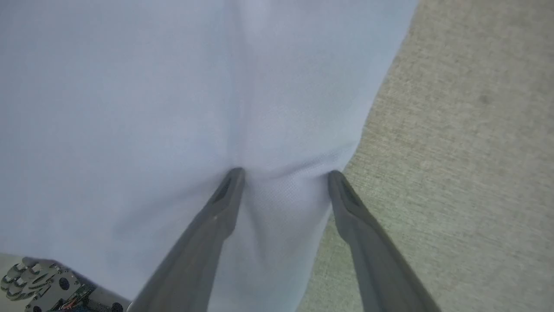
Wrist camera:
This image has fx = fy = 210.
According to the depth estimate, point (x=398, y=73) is 10 cm from the camera.
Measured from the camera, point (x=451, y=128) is 9 cm away.
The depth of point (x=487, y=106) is 9 cm.
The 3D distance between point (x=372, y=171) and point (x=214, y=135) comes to 8 cm.
